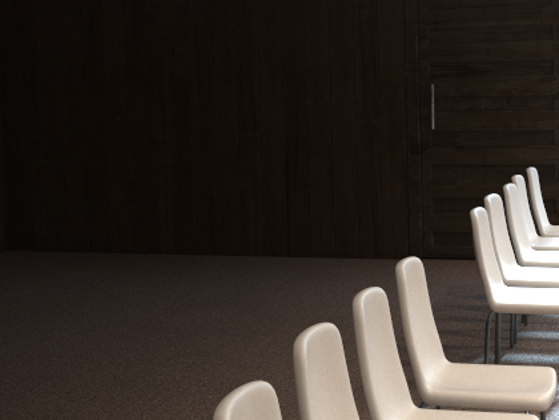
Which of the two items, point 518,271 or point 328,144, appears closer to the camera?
point 518,271

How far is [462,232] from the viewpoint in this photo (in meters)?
9.75

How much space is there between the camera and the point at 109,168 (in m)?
10.7

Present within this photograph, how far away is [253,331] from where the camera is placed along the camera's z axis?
24.0 ft

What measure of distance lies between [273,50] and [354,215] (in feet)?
5.21

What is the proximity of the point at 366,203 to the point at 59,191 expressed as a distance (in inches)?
116

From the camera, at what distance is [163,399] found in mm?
5852

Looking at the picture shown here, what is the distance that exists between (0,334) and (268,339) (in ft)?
5.71

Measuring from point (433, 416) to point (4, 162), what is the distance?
792cm

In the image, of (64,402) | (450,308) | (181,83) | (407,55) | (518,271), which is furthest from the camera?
(181,83)

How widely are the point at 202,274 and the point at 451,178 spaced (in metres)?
2.21

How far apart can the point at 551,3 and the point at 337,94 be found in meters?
1.93

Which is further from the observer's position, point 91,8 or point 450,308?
point 91,8

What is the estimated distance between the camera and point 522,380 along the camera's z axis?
4.25 metres

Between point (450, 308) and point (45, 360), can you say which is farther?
point (450, 308)

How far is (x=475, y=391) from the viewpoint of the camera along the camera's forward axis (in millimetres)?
4076

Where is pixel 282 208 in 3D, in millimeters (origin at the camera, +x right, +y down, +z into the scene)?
(31, -17, 10172)

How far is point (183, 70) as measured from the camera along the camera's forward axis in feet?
33.9

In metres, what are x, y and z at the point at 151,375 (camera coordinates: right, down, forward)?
(-0.69, 0.88, 6.32)

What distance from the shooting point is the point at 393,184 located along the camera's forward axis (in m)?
9.83

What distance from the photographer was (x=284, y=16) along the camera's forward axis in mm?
9964

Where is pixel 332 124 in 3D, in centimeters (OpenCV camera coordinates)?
(45, -73, 994)

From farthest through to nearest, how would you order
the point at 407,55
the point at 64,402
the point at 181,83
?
the point at 181,83, the point at 407,55, the point at 64,402
